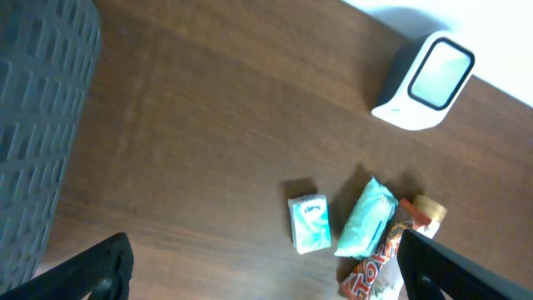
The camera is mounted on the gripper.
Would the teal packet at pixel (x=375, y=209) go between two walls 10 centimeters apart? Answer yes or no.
yes
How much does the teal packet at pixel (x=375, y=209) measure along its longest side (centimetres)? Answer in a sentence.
I'd put the teal packet at pixel (x=375, y=209) at 11.6 centimeters.
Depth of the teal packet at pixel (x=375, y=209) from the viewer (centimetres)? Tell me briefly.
40.0 centimeters or so.
